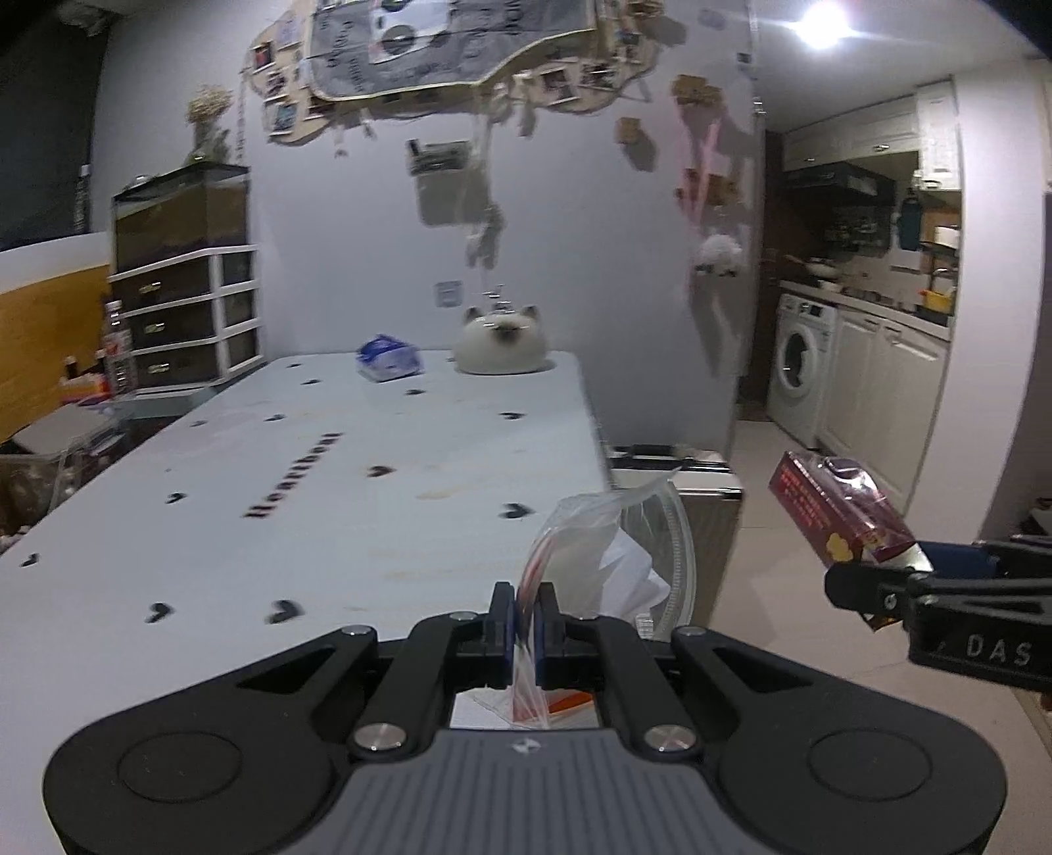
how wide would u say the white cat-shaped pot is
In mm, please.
Maybe 154 mm.
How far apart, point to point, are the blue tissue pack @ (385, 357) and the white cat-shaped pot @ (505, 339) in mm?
216 mm
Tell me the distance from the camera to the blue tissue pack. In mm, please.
830 mm.
